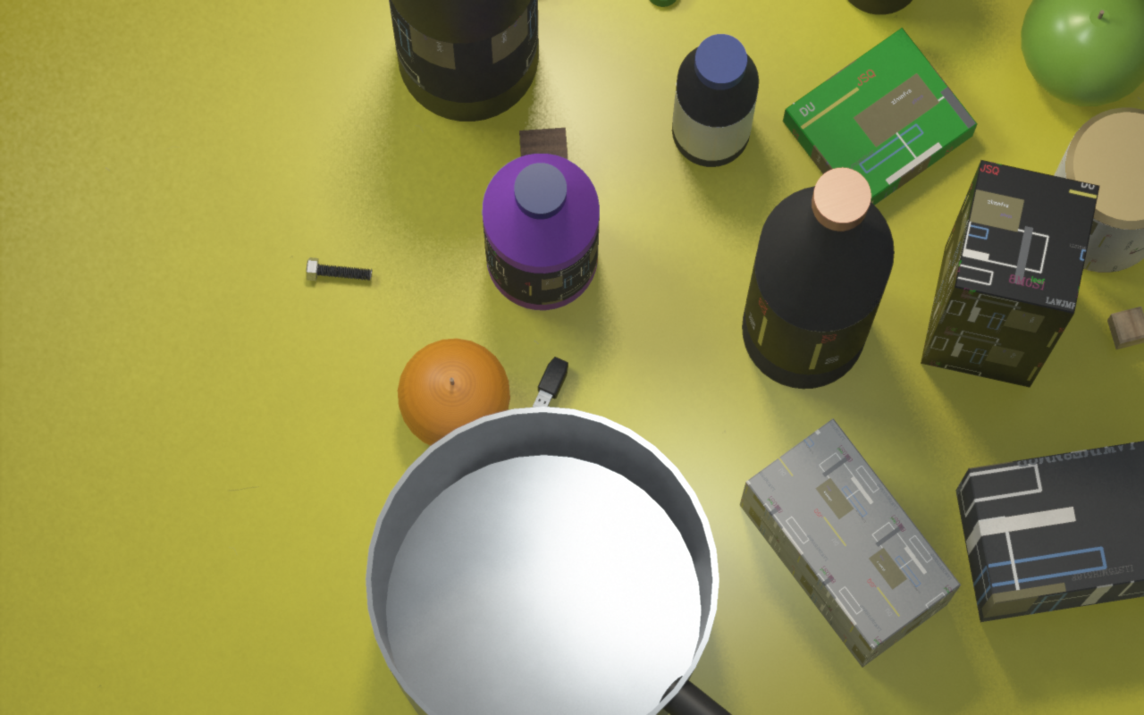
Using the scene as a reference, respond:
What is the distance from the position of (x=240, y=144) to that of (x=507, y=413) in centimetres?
28.1

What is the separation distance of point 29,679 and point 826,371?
50.9 centimetres

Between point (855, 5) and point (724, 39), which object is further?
point (855, 5)

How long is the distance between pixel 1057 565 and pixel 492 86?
0.44 m

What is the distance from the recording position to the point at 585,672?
2089 millimetres

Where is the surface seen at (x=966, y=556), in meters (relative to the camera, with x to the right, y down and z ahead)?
(0.237, 0.119, 2.110)

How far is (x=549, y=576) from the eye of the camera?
2.10m

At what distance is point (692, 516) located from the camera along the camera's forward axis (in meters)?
2.03

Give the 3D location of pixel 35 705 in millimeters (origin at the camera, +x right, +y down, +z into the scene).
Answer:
(-319, 207, 2088)

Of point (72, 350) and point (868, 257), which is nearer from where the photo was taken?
point (868, 257)

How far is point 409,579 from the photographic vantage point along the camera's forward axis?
210.2 cm

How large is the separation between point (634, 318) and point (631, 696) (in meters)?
0.23

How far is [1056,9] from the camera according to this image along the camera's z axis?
2.11m

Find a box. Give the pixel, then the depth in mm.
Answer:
[1010, 273], 1952 mm

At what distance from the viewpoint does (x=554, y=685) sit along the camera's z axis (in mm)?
2088

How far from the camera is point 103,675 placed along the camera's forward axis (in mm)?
2092

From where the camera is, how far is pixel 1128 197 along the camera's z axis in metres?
2.05
